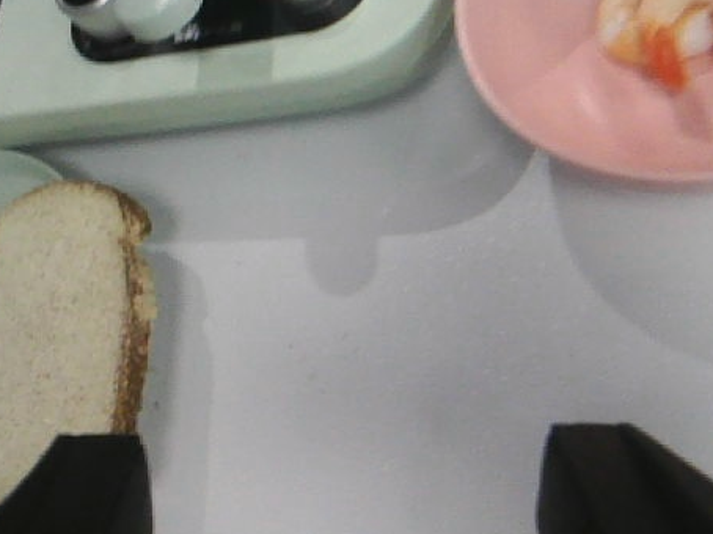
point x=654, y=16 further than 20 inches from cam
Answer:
Nope.
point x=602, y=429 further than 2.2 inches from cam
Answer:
Yep.
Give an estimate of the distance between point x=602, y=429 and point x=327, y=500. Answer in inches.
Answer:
7.6 inches.
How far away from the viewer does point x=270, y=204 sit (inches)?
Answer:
12.8 inches.
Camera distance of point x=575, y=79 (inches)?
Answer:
10.7 inches.
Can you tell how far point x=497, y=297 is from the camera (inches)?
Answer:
10.9 inches.
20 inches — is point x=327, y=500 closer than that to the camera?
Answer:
Yep.
